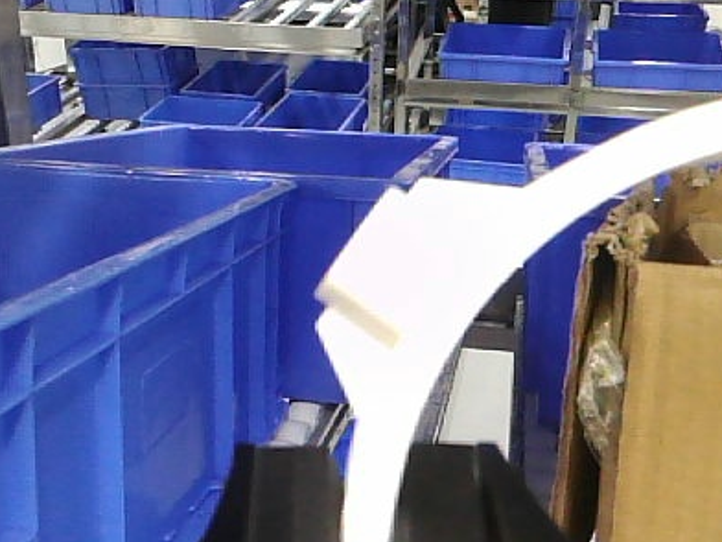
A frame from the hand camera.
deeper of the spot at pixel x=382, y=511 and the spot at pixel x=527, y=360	spot at pixel x=527, y=360
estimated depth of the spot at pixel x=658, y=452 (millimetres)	309
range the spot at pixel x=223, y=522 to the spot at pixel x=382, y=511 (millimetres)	17
